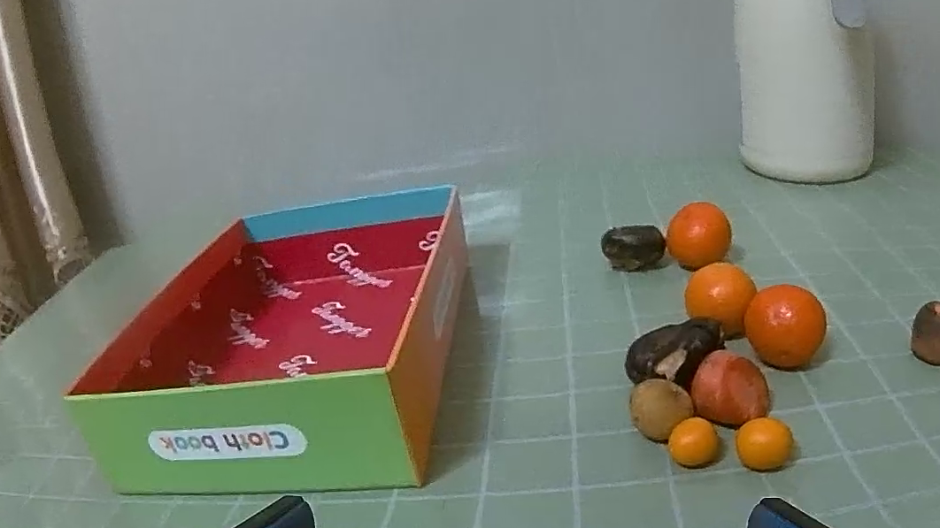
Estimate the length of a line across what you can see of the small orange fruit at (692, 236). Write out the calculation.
Physical size ≈ 4.2 cm
Edges: (666, 247), (729, 222)
Apparent size = √((729 − 666)² + (247 − 222)²) = 68 px
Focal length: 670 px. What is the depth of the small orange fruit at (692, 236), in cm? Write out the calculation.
Depth = focal length × physical size / apparent size = 670 × 4.2 / 68 = 41.4 cm
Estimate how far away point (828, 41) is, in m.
0.448
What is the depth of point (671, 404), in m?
0.257
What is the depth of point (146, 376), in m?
0.315
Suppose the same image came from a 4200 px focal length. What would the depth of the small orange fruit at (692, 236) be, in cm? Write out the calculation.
Depth = focal length × physical size / apparent size = 4200 × 4.2 / 68 = 259.4 cm
